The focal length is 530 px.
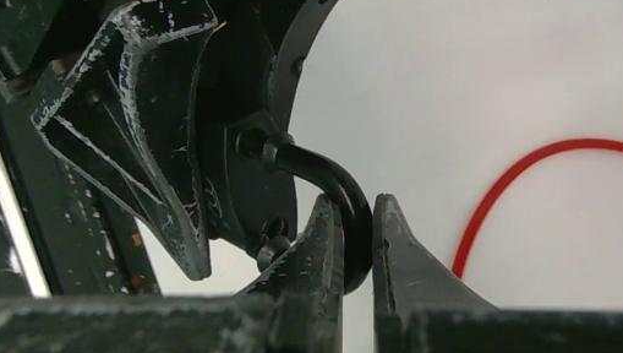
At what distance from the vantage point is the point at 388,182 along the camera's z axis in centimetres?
50.9

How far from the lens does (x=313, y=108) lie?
0.498 metres

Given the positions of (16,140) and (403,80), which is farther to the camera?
(403,80)

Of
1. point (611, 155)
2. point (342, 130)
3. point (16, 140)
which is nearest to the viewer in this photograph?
point (16, 140)

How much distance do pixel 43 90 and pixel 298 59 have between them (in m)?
0.079

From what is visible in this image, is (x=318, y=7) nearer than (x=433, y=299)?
No

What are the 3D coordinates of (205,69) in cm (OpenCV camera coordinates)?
(-3.7, -3.7, 18.5)

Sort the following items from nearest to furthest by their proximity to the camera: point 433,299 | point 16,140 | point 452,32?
1. point 433,299
2. point 16,140
3. point 452,32

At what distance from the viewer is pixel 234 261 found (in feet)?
1.495

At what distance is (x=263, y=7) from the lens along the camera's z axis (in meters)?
0.160

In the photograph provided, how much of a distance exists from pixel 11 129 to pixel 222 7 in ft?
1.110

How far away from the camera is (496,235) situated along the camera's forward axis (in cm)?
53.4

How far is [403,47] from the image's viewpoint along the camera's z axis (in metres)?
0.539

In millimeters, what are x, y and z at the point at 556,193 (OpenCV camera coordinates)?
(273, 19, 566)

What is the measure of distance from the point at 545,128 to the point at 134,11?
0.555 m

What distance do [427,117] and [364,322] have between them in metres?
0.212

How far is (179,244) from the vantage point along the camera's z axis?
202 millimetres

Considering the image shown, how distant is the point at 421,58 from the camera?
1.783 ft

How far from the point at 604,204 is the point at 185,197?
556 mm

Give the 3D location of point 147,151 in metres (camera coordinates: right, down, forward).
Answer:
(-0.046, -0.007, 0.155)

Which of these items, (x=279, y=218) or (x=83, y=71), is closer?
(x=83, y=71)

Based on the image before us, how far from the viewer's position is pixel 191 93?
149mm

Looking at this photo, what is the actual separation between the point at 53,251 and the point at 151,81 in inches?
13.17
